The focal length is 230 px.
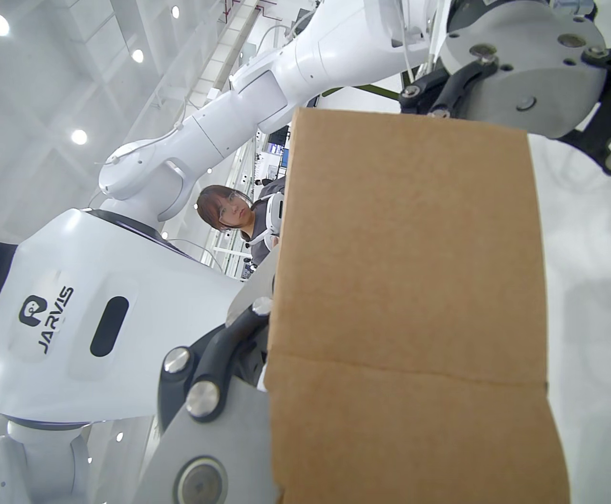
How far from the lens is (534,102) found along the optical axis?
0.093 meters

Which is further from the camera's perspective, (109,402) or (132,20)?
(132,20)

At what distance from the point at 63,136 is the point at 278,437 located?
4723 millimetres

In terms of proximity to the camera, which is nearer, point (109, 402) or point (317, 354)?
point (317, 354)

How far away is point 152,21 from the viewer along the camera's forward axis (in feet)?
11.777

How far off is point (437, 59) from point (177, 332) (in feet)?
1.235

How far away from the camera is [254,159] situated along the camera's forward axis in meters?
5.255

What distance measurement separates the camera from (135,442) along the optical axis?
349.2 cm

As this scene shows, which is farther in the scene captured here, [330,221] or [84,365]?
[84,365]

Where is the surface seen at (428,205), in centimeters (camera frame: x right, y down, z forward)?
(3.6, -0.9, 6.3)

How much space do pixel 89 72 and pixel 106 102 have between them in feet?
1.494

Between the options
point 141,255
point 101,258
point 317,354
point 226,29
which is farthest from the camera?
point 226,29

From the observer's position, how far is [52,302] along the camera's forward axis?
22.7 centimetres

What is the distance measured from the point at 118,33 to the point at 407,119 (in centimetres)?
532.0

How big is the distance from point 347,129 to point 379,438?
8.0cm

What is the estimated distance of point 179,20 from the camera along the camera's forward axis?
4094 mm

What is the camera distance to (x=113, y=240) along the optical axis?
0.965 feet

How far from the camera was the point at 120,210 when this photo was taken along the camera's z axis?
1.161 ft

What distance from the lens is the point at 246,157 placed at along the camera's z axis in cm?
529.9

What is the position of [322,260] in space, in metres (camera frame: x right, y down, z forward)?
(0.006, 0.006, 0.058)

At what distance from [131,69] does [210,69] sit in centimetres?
190.4

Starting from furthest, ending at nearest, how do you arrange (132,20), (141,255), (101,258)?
(132,20) → (141,255) → (101,258)

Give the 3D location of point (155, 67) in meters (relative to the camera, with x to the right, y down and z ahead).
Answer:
(-2.606, -3.064, 3.919)
